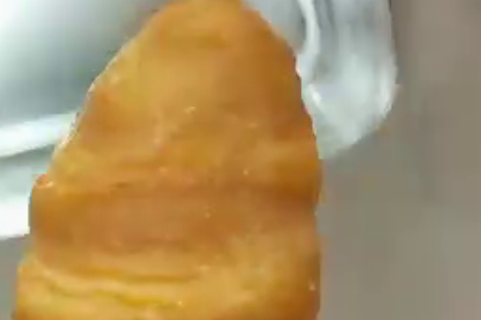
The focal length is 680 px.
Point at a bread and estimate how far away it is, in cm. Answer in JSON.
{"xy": [165, 311], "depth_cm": 9.5}
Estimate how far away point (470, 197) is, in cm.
25.7
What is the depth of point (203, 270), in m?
0.097
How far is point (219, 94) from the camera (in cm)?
9.8
